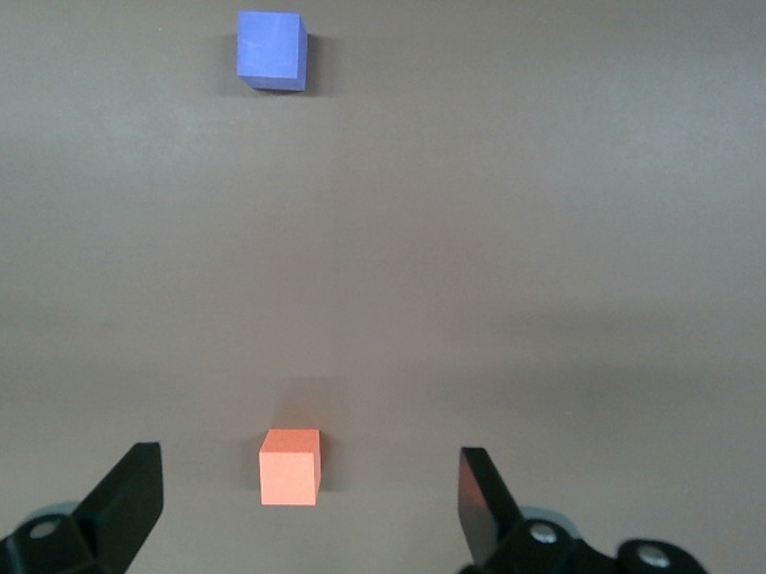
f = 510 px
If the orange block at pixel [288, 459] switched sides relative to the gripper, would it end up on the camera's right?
Yes.
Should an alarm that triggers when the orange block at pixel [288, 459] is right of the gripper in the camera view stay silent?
Yes.
